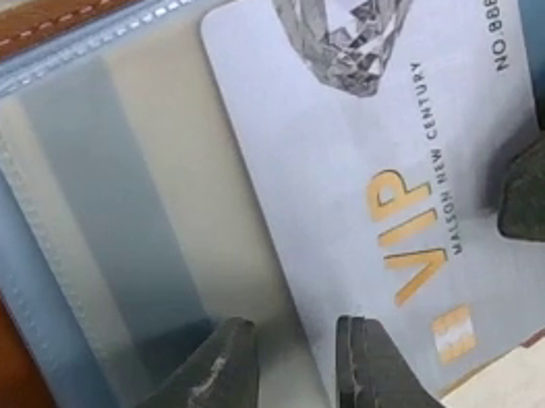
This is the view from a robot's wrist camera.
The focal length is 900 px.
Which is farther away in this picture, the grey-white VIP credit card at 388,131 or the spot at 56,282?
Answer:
It would be the grey-white VIP credit card at 388,131.
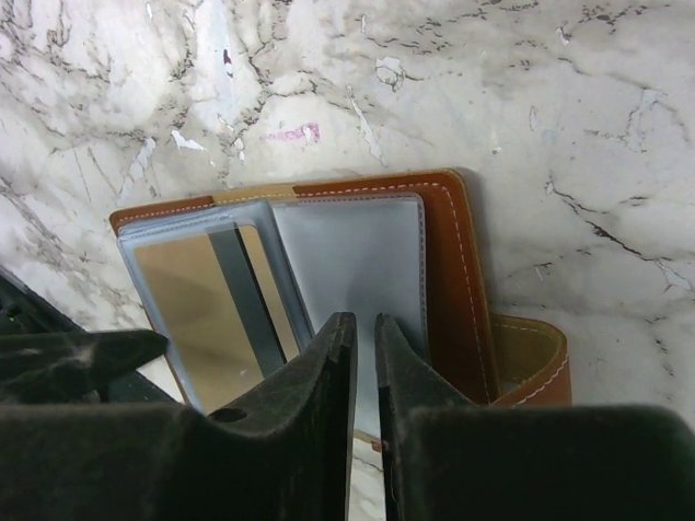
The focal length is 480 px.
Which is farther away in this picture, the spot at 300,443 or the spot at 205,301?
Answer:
It would be the spot at 205,301.
